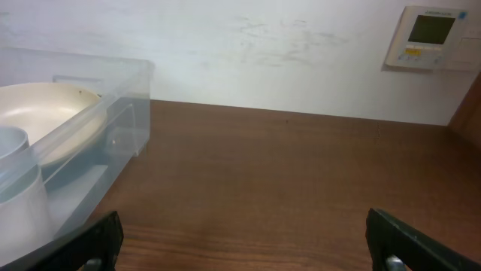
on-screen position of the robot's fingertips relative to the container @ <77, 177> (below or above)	below
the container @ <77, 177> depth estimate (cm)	24.9
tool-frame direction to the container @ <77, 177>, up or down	down
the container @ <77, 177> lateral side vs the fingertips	left
